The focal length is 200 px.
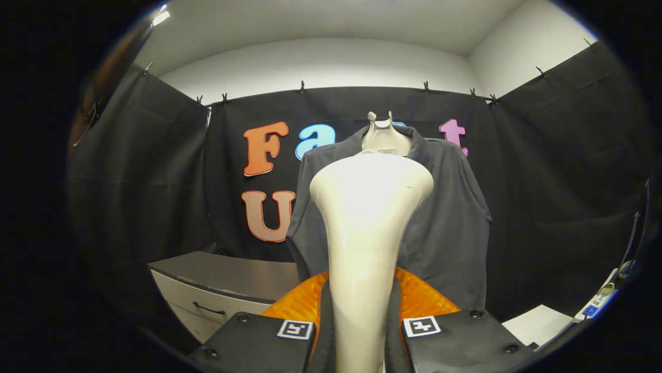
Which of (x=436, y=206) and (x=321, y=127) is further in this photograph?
(x=321, y=127)

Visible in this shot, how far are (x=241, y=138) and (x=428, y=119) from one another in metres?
1.166

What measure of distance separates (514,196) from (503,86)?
1.491 metres

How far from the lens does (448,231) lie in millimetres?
372

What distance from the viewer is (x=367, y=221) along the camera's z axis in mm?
119

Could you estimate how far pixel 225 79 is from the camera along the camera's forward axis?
171.6 cm

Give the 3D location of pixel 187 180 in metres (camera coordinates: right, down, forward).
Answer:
(-0.881, -0.037, 1.015)

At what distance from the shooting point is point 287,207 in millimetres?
1100

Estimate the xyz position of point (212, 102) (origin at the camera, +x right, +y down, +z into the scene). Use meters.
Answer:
(-1.080, -0.818, 1.423)

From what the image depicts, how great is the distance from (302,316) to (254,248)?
117.9 centimetres

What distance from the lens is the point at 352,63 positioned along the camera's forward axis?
5.578 feet

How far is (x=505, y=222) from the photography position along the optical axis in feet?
2.843

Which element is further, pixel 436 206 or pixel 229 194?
pixel 229 194

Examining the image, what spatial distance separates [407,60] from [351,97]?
1282 millimetres

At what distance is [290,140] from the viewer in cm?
115.1

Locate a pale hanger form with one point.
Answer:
[387, 136]

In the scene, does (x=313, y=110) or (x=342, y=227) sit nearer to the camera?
(x=342, y=227)

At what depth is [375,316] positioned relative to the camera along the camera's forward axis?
3.38 inches
